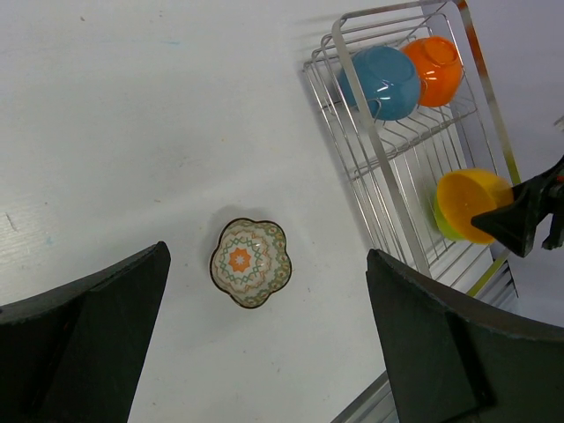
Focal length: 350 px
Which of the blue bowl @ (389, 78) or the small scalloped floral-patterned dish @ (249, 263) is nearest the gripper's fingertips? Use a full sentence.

Of the small scalloped floral-patterned dish and the blue bowl, the fingertips are closer to the small scalloped floral-patterned dish.

